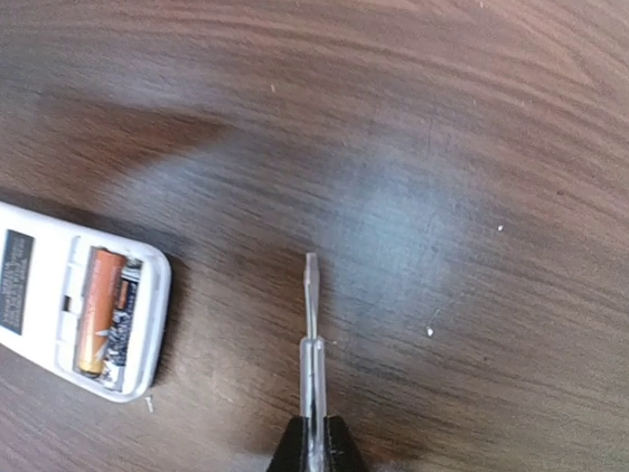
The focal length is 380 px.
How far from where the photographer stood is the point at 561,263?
0.384ft

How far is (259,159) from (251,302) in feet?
0.16

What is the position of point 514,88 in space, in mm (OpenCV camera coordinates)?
(76, -56, 124)

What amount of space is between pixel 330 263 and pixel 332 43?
0.08 m

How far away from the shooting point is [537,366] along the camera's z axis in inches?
4.50

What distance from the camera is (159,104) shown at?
0.13m

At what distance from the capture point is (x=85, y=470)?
4.63 inches

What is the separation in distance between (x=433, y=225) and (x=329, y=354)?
0.176 feet

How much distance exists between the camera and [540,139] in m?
0.12

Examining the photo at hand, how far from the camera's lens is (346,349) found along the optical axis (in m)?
0.12

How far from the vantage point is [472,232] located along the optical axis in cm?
12.0

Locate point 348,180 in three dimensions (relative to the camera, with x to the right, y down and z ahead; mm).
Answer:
(11, -18, 123)

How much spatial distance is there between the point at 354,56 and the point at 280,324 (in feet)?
0.32

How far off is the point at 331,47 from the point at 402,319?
99 millimetres

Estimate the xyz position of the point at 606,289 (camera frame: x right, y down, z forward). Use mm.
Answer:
(112, 21, 115)

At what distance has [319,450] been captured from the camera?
0.325 ft

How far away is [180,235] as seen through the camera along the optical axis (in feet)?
0.41

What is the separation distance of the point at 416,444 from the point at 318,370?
0.04 metres

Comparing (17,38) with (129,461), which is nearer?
(129,461)

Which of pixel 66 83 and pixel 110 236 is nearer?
pixel 110 236
